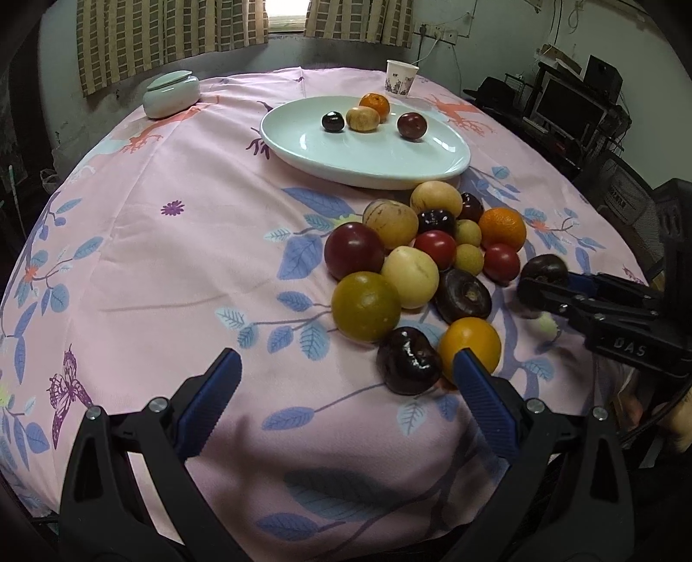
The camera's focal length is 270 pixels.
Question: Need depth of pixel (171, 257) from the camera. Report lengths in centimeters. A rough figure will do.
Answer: 18 centimeters

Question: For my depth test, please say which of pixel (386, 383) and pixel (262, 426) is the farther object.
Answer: pixel (386, 383)

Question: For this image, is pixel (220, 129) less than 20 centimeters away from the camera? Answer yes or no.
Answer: no

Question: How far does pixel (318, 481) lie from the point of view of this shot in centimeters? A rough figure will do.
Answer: 9 centimeters

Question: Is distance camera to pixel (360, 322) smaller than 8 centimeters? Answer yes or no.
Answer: no

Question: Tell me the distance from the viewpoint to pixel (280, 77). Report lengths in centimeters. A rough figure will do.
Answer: 53 centimeters

